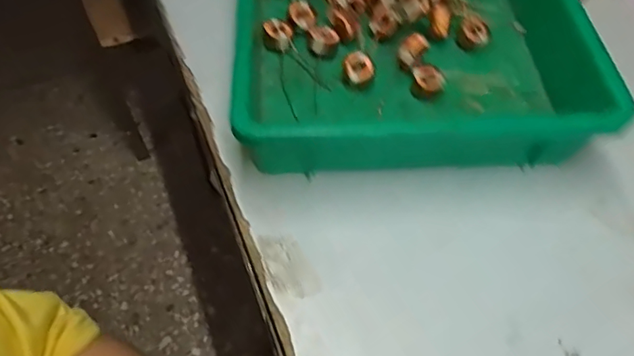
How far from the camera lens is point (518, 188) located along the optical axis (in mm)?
346

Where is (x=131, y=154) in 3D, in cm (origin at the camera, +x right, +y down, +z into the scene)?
(-44.0, -5.7, 122.9)

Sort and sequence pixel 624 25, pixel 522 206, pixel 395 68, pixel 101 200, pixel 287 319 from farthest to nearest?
pixel 101 200 > pixel 624 25 > pixel 395 68 > pixel 522 206 > pixel 287 319

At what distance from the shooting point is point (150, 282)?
106.1 cm

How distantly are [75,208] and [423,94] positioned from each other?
0.98 metres

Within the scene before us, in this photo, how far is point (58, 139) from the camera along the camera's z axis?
50.31 inches

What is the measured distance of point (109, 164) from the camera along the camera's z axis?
3.988 ft

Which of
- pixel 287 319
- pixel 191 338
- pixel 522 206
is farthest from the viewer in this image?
pixel 191 338

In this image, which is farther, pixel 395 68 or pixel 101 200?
pixel 101 200

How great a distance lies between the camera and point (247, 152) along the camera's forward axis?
36.6 centimetres

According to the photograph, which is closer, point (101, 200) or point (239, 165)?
point (239, 165)

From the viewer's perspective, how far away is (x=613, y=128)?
0.32 metres

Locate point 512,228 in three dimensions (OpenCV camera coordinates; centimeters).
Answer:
(12.5, 3.2, 33.3)

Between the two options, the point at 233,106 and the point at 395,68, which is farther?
the point at 395,68

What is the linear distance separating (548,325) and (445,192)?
10.0 cm

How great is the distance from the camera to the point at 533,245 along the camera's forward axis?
328 mm

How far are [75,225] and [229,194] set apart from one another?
0.92 m

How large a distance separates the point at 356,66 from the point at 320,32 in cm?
4.4

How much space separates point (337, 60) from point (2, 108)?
139.8 cm

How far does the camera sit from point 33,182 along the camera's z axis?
1204mm

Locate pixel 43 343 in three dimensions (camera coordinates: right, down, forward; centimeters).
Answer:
(-14.2, 8.6, 26.9)

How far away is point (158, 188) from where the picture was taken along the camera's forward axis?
1198mm

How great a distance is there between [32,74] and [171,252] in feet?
2.38
